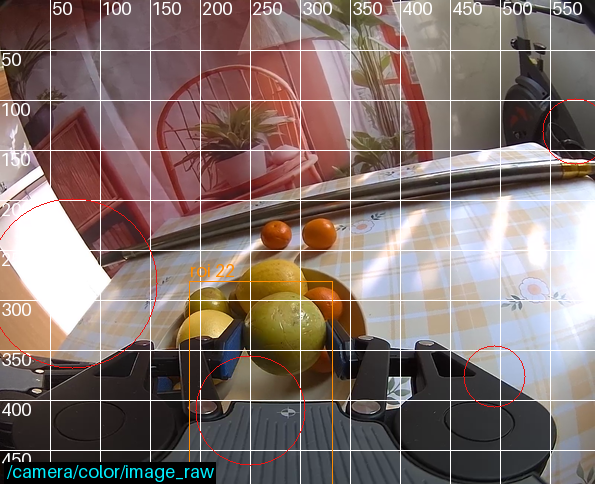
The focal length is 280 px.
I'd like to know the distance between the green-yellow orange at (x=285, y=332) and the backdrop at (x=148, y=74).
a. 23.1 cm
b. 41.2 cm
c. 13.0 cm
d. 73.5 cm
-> d.
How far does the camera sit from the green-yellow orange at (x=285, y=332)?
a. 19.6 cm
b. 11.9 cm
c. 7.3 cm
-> b.
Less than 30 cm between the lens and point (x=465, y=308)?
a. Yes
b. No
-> a.
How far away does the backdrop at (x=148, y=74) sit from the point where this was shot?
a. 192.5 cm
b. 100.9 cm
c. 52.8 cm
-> c.
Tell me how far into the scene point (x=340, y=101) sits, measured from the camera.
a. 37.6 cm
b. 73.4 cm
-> b.
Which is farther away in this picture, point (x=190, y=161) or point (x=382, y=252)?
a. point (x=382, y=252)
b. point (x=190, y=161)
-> b.
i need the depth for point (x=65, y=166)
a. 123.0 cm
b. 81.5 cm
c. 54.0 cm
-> c.
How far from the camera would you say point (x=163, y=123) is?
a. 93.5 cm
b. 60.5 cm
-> b.
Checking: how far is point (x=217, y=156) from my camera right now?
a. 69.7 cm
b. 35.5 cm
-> a.
